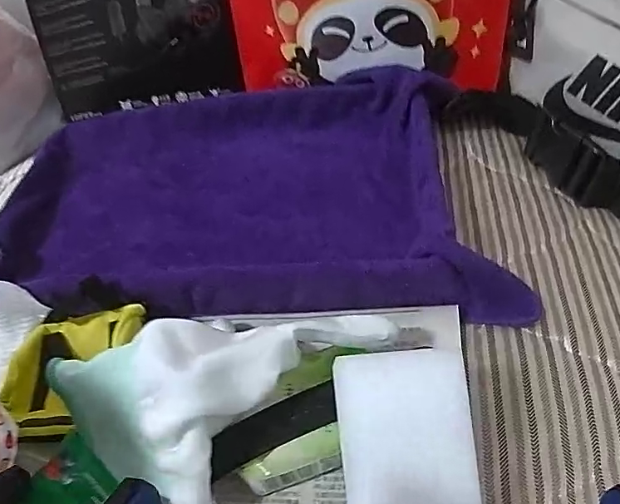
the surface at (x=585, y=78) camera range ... 13 inches
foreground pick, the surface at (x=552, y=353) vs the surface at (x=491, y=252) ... the surface at (x=552, y=353)
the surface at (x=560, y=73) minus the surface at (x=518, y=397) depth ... 4 inches
